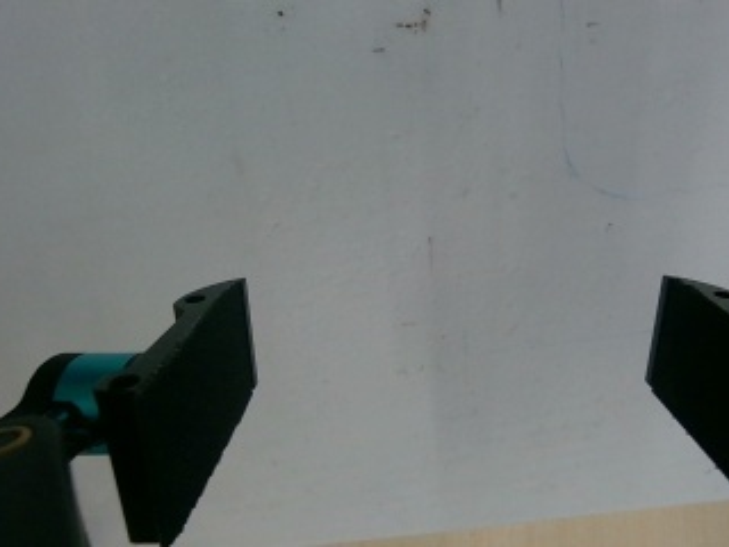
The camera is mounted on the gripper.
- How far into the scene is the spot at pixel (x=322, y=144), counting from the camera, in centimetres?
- 21.9 centimetres from the camera.
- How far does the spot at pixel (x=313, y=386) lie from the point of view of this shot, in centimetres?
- That's 26.2 centimetres.
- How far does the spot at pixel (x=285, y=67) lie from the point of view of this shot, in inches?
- The spot at pixel (x=285, y=67) sits about 8.2 inches away.
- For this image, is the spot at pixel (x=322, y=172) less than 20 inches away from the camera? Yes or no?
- yes
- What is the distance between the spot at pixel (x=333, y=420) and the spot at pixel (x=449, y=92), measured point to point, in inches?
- Straight line: 6.9 inches.
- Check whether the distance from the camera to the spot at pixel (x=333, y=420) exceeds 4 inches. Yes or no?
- yes
